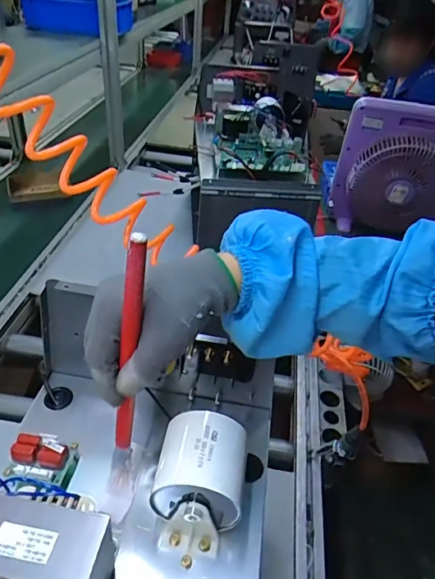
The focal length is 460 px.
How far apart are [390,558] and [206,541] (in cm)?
111.3

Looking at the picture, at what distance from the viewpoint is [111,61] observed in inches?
52.19

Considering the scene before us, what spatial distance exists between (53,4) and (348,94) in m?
1.431

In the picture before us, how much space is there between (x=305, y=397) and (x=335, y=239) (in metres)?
0.545

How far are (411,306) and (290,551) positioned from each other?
45.1 centimetres

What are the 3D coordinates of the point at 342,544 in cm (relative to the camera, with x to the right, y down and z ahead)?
(35.2, 71.6, 128.1)

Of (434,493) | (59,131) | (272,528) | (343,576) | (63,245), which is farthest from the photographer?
(59,131)

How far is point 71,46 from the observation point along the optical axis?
4.119ft

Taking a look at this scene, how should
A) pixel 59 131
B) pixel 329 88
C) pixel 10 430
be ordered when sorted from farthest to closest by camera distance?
pixel 329 88
pixel 59 131
pixel 10 430

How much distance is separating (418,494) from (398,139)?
40.00 inches

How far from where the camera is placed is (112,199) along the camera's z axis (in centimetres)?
132.9

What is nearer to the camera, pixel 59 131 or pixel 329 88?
pixel 59 131

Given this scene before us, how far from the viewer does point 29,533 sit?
31.4cm

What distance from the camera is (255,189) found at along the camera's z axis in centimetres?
94.4

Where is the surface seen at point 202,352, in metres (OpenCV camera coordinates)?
(-0.016, 0.065, 0.470)

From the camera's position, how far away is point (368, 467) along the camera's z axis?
54.15 inches

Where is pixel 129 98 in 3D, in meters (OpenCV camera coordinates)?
(-0.499, -1.080, 2.582)

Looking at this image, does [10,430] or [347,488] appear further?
[347,488]

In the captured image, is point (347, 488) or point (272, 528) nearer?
point (272, 528)

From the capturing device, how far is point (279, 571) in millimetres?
607

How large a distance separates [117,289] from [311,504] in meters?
0.551

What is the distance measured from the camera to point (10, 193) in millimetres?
1255

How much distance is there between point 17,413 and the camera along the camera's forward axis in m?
0.783
